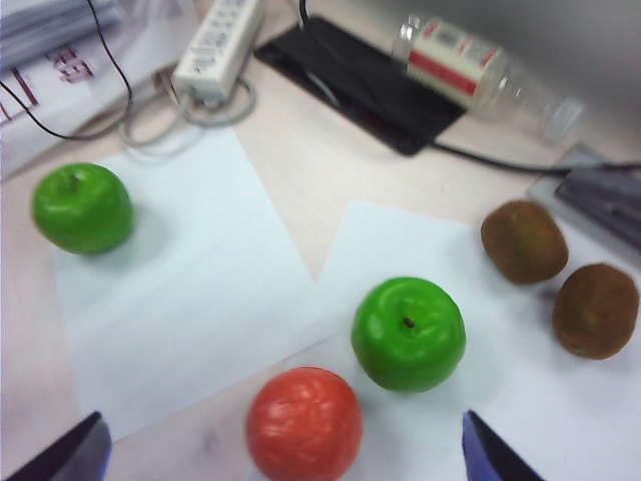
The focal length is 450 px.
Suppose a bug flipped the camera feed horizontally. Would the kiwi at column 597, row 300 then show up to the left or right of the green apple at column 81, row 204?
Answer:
left
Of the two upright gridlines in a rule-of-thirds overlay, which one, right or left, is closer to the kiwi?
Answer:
right
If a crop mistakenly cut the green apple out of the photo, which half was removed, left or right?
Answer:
left
